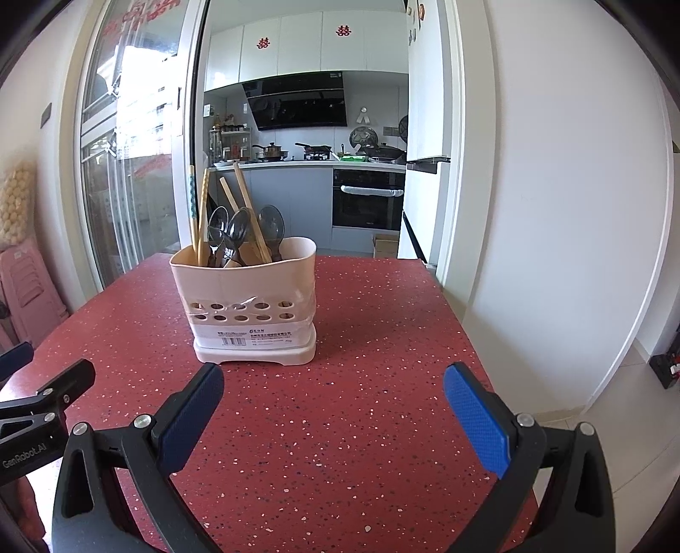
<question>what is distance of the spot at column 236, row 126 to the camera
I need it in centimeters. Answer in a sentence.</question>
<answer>The camera sees the spot at column 236, row 126 at a depth of 209.4 cm.</answer>
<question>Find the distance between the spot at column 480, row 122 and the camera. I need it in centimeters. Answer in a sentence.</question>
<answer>The distance between the lens and the spot at column 480, row 122 is 34.6 cm.</answer>
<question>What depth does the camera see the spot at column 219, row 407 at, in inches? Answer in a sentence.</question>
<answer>Seen from the camera, the spot at column 219, row 407 lies at a depth of 9.2 in.</answer>
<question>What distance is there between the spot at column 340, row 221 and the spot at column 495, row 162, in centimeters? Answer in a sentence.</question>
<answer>Taking depth into account, the spot at column 340, row 221 and the spot at column 495, row 162 are 164.9 cm apart.</answer>
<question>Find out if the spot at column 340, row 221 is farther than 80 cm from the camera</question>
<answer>Yes.</answer>
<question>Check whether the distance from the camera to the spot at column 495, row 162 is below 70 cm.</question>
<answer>Yes.</answer>
